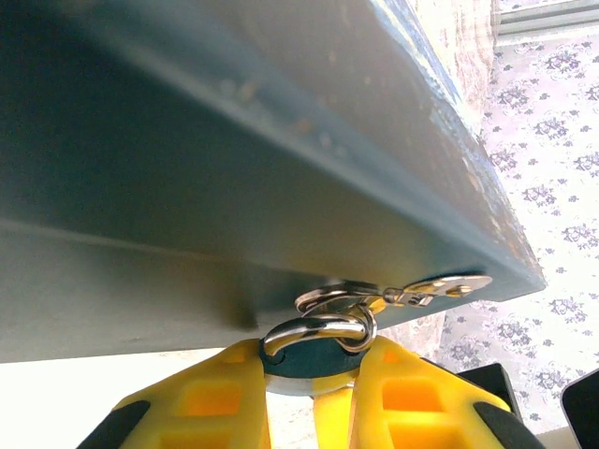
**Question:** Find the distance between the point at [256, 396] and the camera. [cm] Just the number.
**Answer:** 6.6

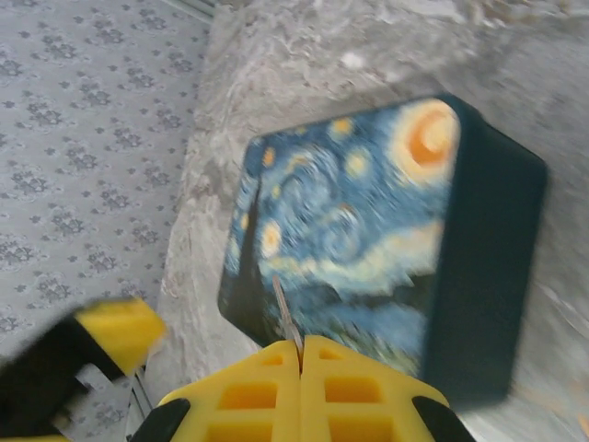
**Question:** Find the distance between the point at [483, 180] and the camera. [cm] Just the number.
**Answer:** 13.1

